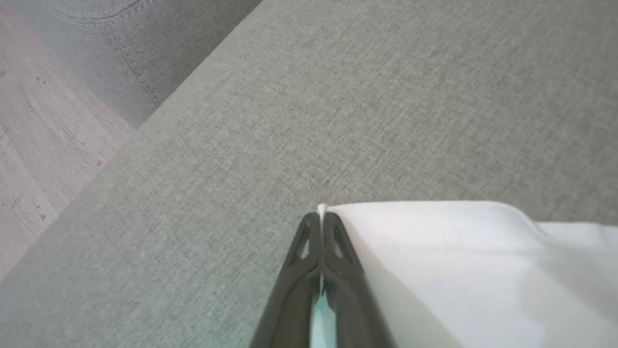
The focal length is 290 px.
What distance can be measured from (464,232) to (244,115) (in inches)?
4.17

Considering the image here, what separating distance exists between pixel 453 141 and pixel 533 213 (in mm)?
35

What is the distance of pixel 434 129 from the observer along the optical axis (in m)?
0.106

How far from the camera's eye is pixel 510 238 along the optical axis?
85mm

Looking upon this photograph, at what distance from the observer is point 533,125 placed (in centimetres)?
9.6

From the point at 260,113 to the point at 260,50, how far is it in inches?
1.67

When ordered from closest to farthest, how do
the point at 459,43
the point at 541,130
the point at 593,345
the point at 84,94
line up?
the point at 593,345
the point at 541,130
the point at 459,43
the point at 84,94

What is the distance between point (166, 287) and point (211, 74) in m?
0.112

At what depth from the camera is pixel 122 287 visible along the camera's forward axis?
0.113m

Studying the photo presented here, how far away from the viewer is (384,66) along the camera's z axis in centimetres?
12.4

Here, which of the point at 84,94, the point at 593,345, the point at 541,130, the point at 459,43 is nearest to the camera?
the point at 593,345

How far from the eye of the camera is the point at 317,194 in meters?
0.110

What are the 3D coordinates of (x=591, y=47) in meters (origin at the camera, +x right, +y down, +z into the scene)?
(0.105, -0.048, 0.102)

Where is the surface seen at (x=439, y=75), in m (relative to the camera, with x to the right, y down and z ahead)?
(0.052, -0.039, 0.114)

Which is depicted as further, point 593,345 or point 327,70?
point 327,70

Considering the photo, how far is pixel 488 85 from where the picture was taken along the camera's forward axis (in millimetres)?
106

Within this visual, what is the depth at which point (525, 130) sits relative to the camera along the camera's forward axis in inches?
3.78

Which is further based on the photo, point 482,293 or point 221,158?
point 221,158

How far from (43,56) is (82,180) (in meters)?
0.417

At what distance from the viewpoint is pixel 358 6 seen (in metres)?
0.142

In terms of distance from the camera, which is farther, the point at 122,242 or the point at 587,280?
the point at 122,242

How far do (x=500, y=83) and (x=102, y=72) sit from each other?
323 millimetres

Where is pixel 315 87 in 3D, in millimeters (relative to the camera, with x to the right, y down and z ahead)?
(3, -39, 131)
